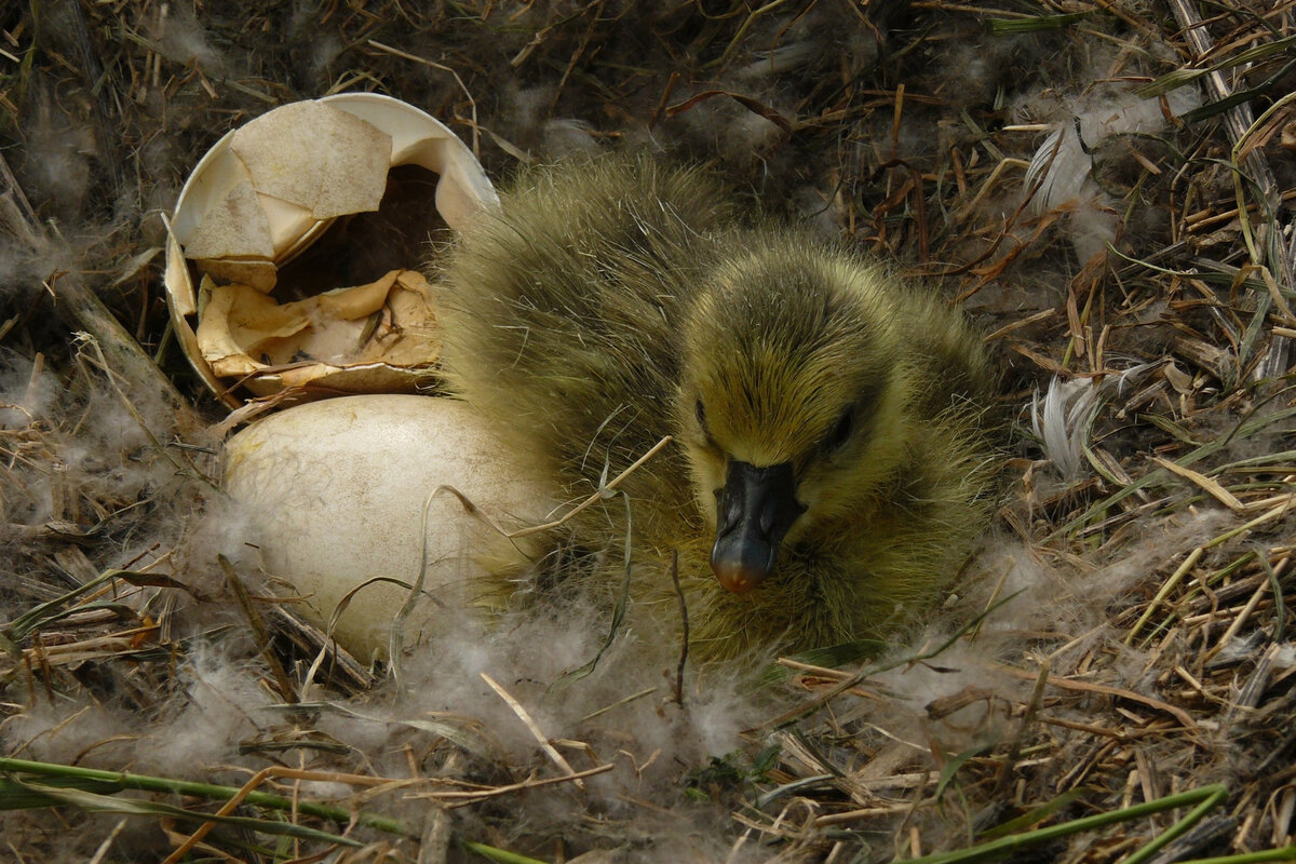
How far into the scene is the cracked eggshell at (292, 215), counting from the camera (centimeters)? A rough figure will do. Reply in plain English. Estimated at 35 centimetres.
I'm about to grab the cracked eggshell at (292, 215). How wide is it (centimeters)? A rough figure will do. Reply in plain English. About 6 centimetres.
